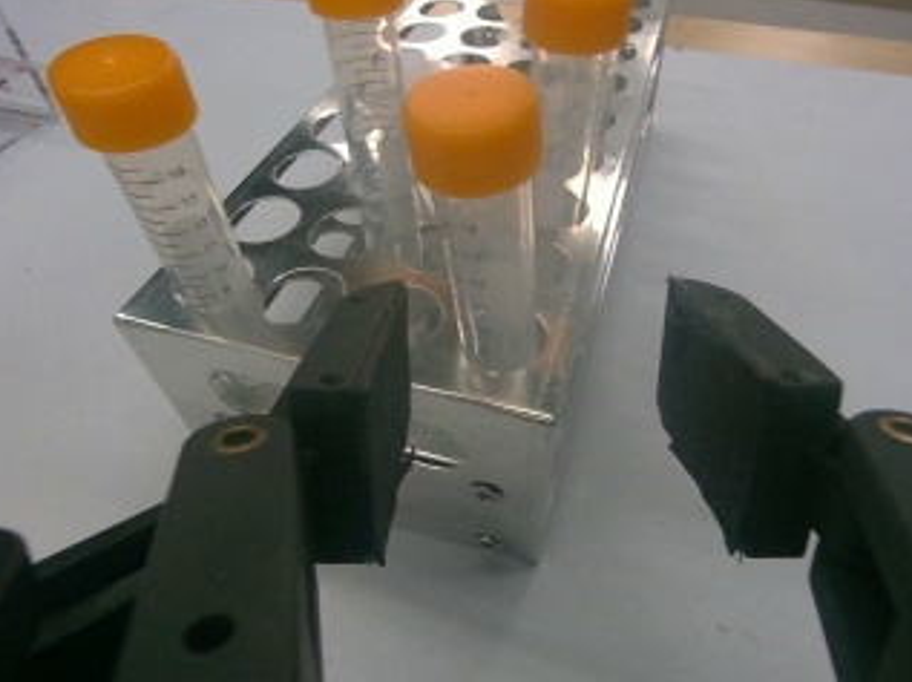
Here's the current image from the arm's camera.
Input: If the photo were cut along a vertical line running between the orange-capped tube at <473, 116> and the orange cap at <122, 87>, which piece would hold the orange-capped tube, the right or left one?
Output: right
Input: If this photo were rotated 90 degrees counterclockwise, would the orange cap at <122, 87> be above or below the orange-capped tube?
Output: below
